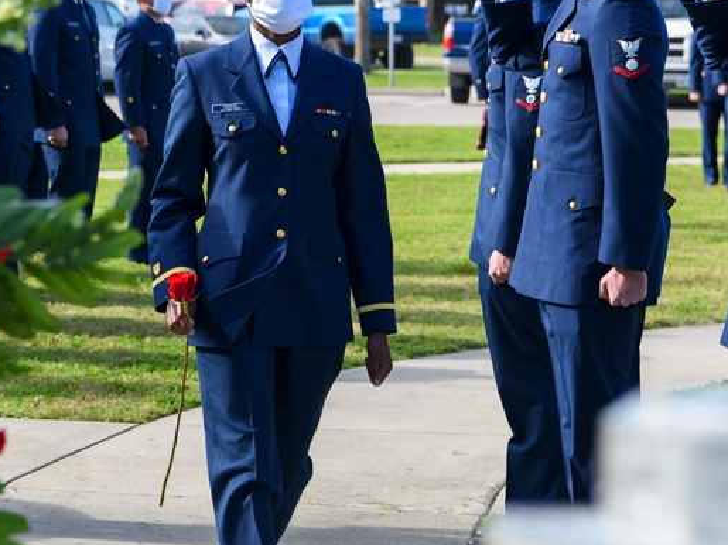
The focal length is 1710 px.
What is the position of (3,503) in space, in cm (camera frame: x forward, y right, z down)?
(581, -123, 79)

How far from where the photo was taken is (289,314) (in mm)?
4504

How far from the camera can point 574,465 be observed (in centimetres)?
459

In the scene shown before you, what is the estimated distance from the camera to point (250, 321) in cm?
449

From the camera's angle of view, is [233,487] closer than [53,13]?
Yes

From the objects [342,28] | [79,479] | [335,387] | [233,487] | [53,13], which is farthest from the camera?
[342,28]

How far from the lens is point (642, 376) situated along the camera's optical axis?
8251 mm

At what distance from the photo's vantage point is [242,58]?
4646 mm

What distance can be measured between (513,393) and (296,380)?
107cm

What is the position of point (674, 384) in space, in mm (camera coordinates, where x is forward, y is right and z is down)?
(7936, 1420, 515)

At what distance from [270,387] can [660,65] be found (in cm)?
137

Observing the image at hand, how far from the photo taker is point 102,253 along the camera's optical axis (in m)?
2.22

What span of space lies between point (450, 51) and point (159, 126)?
16.8 m

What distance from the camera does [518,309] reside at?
17.8 feet

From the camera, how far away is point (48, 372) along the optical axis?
26.3 feet

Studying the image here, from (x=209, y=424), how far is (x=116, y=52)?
778 centimetres

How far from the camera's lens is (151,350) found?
28.2 feet

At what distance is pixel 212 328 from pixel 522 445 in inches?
52.8

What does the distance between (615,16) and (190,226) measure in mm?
1287

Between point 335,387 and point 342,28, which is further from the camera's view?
point 342,28

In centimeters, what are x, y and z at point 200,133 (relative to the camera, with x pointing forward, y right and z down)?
(463, -44, -38)

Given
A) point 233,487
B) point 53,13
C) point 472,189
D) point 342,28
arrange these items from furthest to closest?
point 342,28
point 472,189
point 53,13
point 233,487

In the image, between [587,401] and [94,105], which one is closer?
[587,401]
